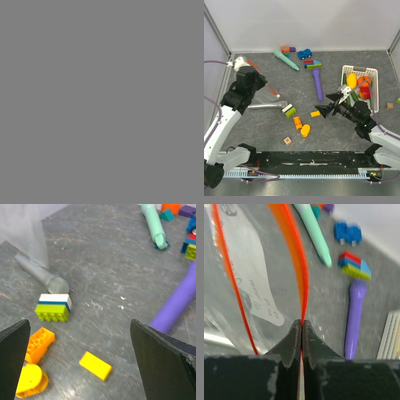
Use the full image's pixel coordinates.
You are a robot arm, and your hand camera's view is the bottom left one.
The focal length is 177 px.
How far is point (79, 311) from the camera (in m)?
0.38
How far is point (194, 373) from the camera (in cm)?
6.5
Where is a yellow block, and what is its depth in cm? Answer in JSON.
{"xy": [95, 365], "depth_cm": 29.1}
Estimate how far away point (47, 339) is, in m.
0.33
